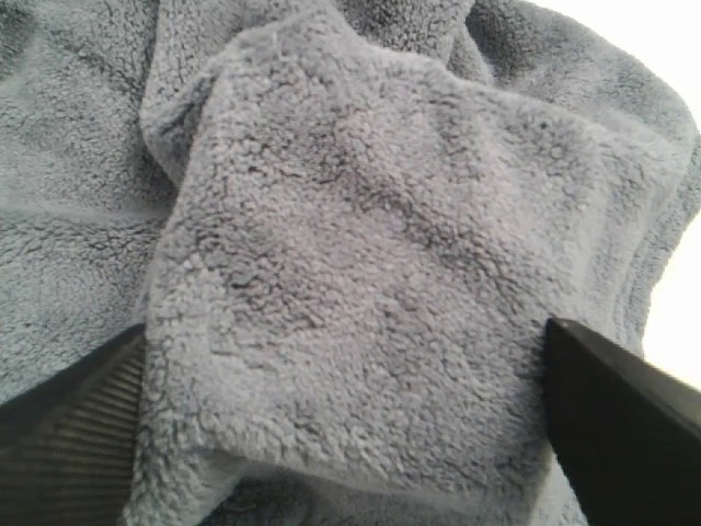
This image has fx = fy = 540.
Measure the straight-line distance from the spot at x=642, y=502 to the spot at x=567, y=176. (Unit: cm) Around 7.2 cm.
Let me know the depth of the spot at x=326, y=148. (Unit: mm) It's 117 mm away.
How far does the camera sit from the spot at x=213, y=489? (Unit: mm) Depth: 106 mm.
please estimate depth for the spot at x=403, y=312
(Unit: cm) About 11.2 cm.
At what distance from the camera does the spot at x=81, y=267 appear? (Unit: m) 0.155 m or so.
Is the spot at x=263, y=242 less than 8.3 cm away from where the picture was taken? No.
